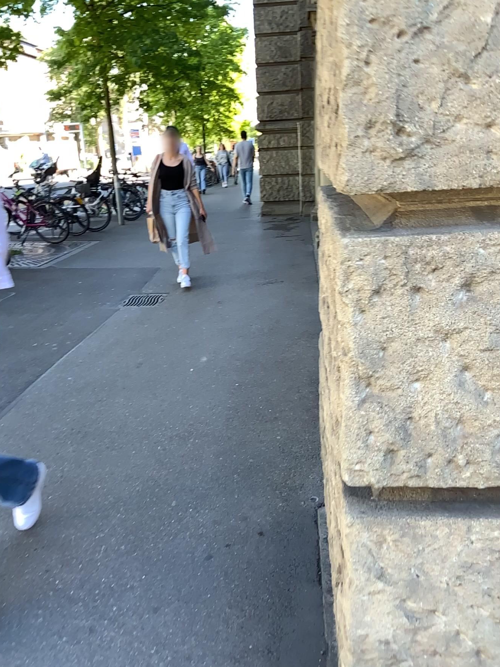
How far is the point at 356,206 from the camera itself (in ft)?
3.67

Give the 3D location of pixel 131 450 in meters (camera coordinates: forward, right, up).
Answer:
(2.96, -0.57, -0.57)

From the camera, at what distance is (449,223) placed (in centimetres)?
99

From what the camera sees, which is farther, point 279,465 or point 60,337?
point 60,337

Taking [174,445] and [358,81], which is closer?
[358,81]

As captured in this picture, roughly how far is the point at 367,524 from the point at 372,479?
0.10m

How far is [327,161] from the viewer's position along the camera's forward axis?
122 cm

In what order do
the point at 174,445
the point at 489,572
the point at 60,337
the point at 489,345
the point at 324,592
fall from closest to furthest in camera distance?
1. the point at 489,345
2. the point at 489,572
3. the point at 324,592
4. the point at 174,445
5. the point at 60,337

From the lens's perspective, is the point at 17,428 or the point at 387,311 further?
the point at 17,428

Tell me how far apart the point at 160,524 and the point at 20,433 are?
3.96 ft

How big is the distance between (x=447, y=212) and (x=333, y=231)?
0.69 ft

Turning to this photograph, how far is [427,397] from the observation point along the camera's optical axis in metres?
1.01

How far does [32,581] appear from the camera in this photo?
2077mm

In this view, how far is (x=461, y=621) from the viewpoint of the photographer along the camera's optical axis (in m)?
1.14

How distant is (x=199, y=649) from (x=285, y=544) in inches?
21.3

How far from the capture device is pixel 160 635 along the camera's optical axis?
72.2 inches

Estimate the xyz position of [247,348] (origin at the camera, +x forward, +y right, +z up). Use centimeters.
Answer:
(437, -1, -11)

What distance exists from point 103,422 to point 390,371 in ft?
8.33

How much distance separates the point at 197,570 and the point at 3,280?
116cm

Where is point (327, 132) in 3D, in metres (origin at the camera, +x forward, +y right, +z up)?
(1.22, 0.16, 0.41)

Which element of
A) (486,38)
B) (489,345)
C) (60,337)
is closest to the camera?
(486,38)

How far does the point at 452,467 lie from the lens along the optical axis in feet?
3.40

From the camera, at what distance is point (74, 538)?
2.29m
